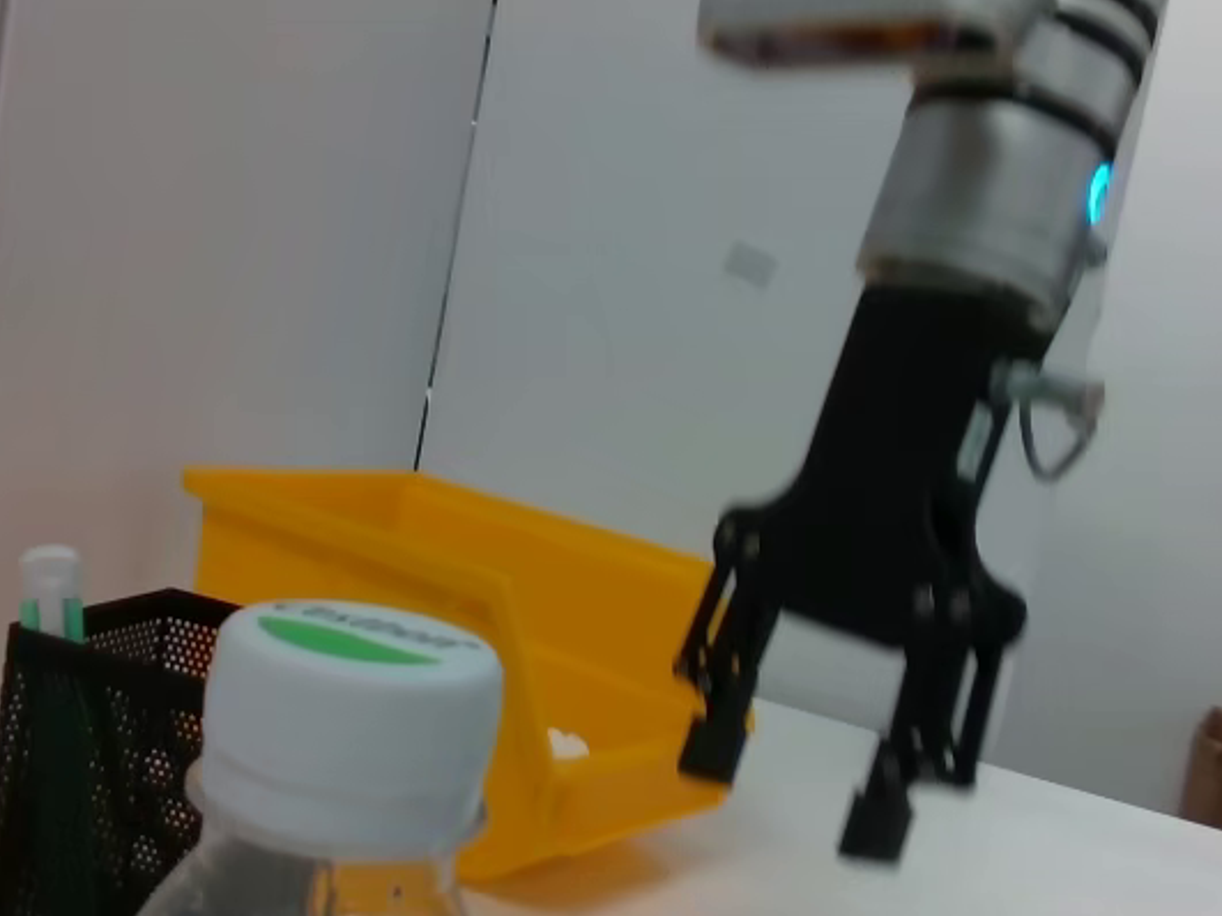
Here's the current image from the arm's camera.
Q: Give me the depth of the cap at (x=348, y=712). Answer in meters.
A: 0.132 m
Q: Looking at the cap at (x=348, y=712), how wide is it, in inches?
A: 1.1 in
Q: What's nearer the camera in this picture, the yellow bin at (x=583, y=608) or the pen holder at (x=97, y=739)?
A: the pen holder
